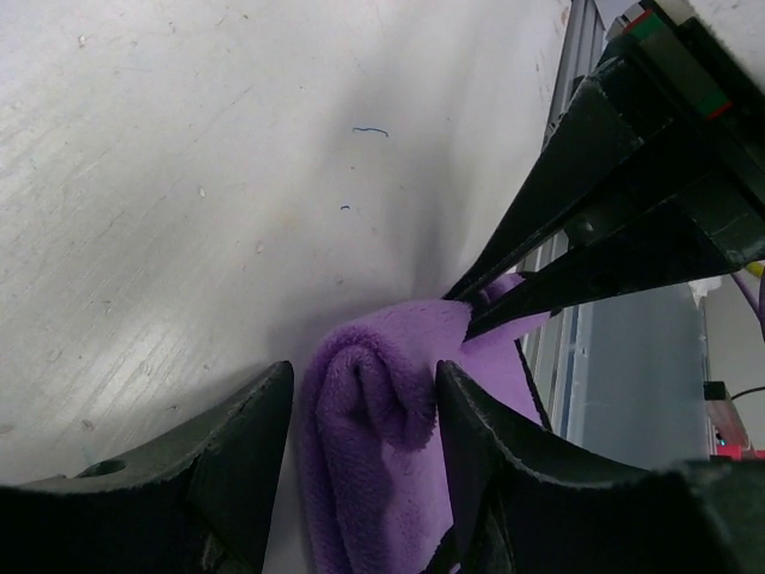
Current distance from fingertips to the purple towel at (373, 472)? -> 3.2 cm
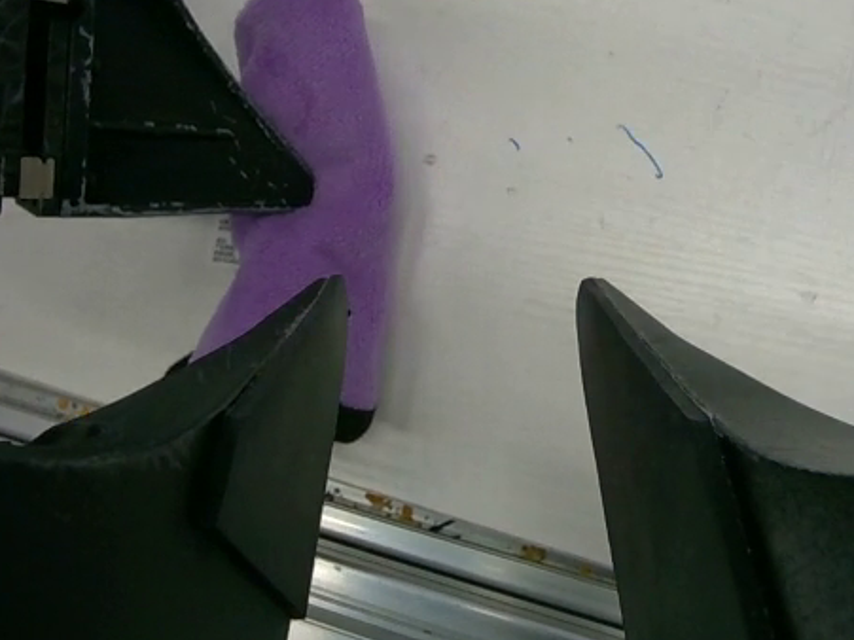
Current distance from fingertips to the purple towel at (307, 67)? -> 11.5 cm
